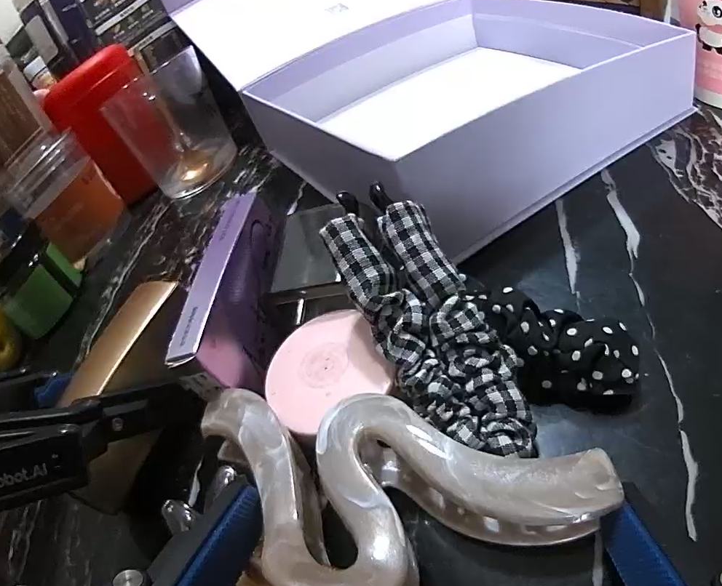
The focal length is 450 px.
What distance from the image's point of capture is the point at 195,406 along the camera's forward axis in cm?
18.1

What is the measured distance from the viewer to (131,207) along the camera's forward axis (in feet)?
1.32

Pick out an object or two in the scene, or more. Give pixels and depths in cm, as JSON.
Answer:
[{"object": "pearly hair clip", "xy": [412, 486], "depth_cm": 10.8}]

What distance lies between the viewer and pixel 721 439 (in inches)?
3.91

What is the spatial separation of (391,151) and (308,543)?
0.753ft

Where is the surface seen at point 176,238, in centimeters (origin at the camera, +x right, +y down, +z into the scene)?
(-13.6, -4.3, 30.9)

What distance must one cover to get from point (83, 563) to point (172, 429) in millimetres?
85

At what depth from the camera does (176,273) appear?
0.27 m

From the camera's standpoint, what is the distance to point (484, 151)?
0.16 metres

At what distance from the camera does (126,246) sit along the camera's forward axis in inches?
13.52

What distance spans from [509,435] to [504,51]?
0.35 m

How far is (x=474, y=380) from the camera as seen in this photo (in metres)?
0.12

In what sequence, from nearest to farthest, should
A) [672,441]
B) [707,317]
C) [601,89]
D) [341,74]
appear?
[672,441] → [707,317] → [601,89] → [341,74]

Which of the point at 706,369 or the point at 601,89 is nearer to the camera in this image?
the point at 706,369

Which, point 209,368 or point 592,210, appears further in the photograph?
point 592,210

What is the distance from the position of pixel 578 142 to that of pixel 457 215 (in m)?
0.07

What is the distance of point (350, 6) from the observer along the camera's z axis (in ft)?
1.10

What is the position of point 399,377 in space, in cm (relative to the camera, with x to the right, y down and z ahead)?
(1.1, 2.4, 12.3)
